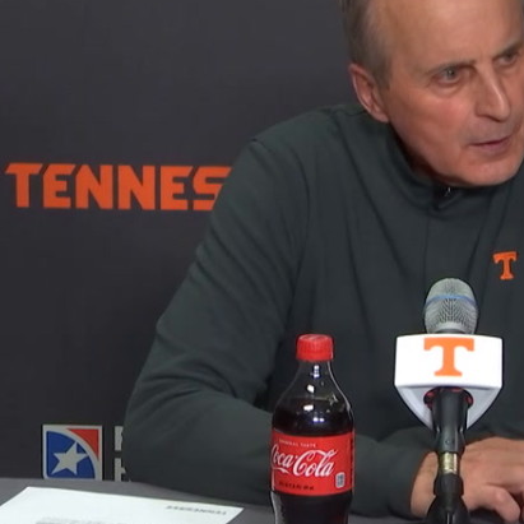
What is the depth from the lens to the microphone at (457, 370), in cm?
131.8
